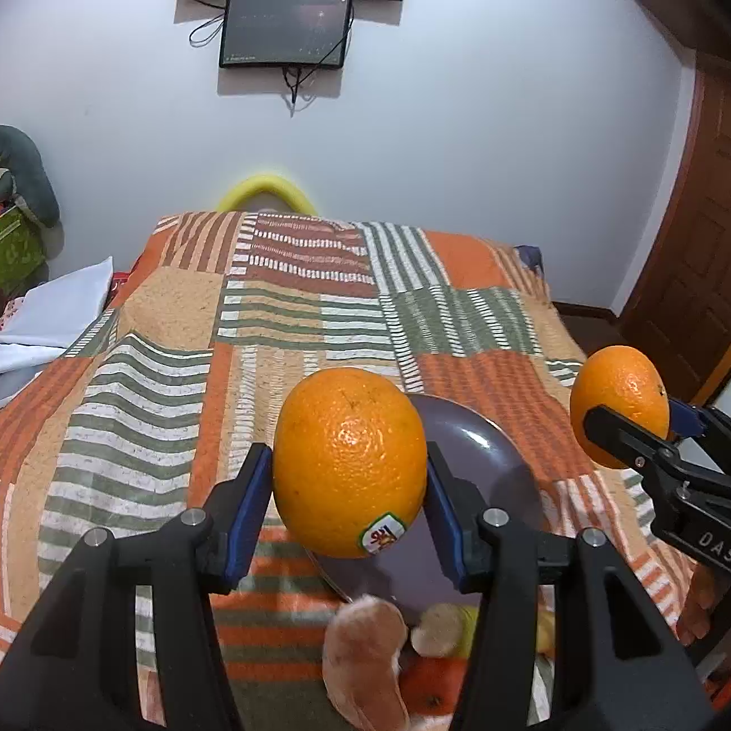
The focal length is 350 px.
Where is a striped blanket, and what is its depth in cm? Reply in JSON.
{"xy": [153, 409], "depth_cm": 26.2}
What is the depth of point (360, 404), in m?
0.100
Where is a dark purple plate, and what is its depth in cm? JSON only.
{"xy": [406, 574], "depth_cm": 19.6}
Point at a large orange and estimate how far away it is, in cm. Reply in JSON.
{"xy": [350, 445], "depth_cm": 9.3}
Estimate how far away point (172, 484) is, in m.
0.217
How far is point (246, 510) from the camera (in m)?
0.081
